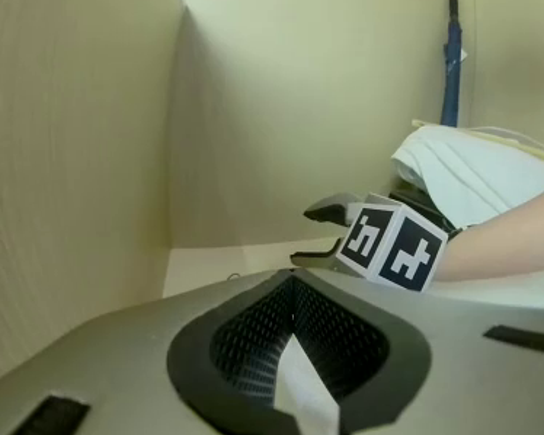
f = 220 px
Where along the depth axis is the umbrella at pixel x=453, y=66, counting from the camera? Tell me briefly. Answer: Approximately 19.5 in.
Where along the depth axis is the surface at x=338, y=34, counting from the camera? Tell me briefly. Answer: Approximately 16.3 in.
Where along the depth axis is the surface at x=415, y=111, counting from the camera? Tell me briefly. Answer: Approximately 22.6 in.
